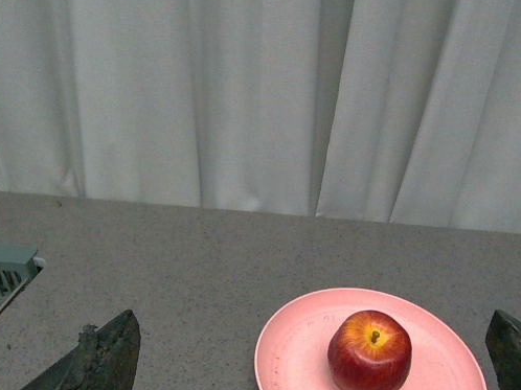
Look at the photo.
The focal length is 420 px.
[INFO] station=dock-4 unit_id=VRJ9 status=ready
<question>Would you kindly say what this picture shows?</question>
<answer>The picture shows a red apple on a pink plate on a grey speckled surface, with pale curtains behind it and dark gripper fingers at the sides.</answer>
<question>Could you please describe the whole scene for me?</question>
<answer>A red apple with a yellowish patch around its stem sits on a round pink plate on a speckled grey surface. Pale grey curtains hang in the background, and part of a grey-green slotted object shows at the left edge. Two dark gripper fingers are visible near the bottom left and right edges.</answer>
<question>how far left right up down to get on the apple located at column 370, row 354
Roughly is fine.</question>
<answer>8 centimetres right and 20 centimetres down</answer>
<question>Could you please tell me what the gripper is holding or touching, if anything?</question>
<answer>Nothing</answer>
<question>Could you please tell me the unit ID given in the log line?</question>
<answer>The unit ID is VRJ9.</answer>
